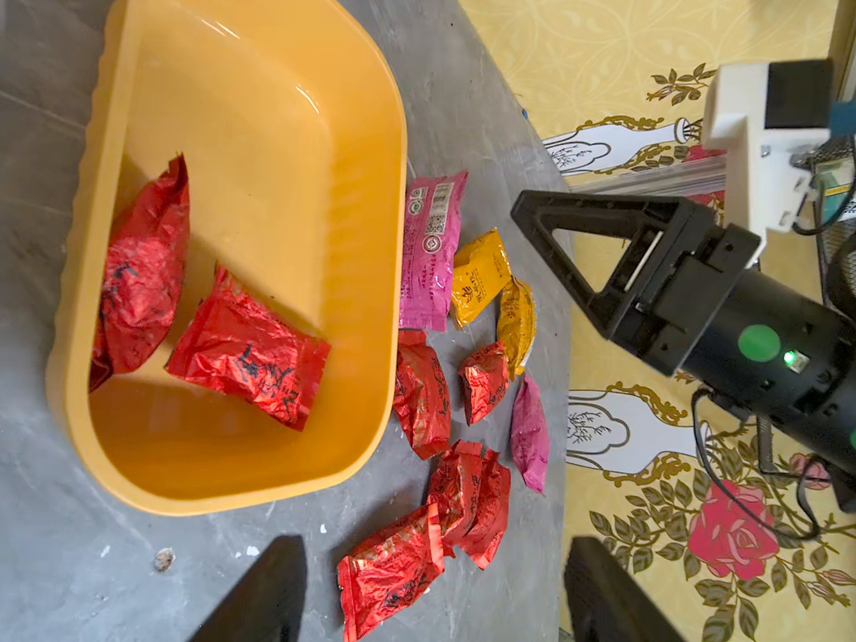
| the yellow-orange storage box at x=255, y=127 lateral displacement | 10.6 centimeters to the left |
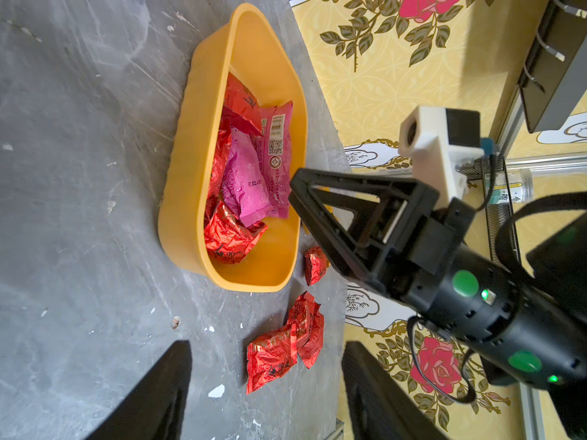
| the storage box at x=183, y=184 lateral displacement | 6.1 centimeters to the left |
